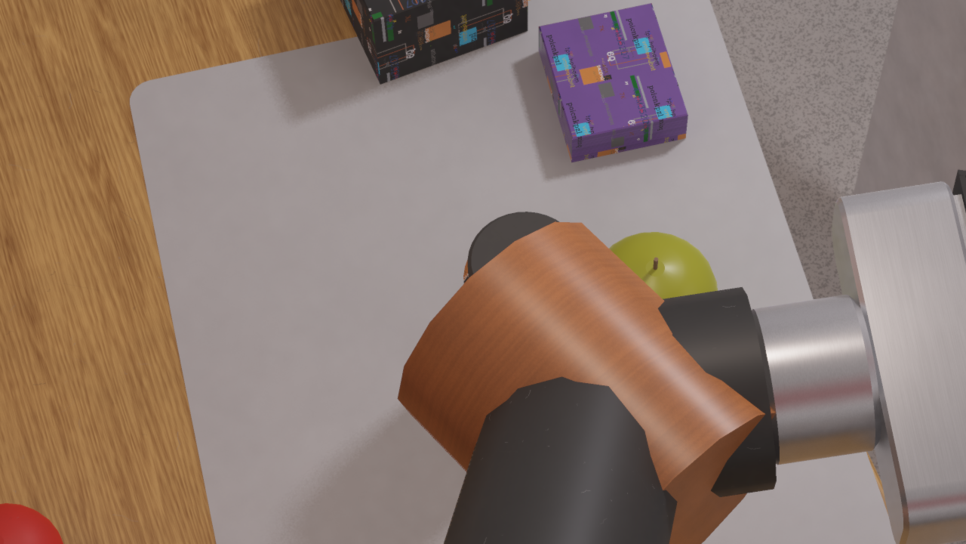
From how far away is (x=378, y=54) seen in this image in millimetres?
1423

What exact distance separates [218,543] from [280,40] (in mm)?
338

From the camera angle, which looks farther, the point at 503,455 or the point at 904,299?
the point at 904,299

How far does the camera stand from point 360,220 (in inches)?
55.42

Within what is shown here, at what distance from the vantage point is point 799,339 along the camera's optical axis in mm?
942

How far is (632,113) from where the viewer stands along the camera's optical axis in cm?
140.6

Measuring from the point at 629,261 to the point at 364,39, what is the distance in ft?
0.810

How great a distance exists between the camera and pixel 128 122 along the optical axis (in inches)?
56.89

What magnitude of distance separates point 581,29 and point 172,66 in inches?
10.11

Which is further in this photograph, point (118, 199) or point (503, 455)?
point (118, 199)

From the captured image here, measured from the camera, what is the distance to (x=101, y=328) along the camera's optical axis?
1.377 metres

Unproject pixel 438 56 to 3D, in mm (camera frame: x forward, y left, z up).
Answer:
(1452, 27, 134)

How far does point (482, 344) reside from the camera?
935 mm

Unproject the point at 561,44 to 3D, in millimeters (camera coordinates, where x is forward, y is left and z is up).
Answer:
(1431, -48, 139)

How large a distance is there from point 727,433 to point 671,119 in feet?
1.707

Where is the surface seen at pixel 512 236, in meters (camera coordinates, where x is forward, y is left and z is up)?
(1.243, -0.015, 0.019)

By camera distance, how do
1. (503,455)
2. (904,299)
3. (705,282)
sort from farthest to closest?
(705,282) → (904,299) → (503,455)

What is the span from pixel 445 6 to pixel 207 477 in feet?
1.039

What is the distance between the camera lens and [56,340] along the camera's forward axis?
4.508 feet

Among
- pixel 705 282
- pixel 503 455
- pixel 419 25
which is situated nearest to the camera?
pixel 503 455

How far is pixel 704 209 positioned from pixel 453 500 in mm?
239

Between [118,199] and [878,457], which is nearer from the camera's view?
[878,457]

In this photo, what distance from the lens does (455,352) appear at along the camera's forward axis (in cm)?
93.9
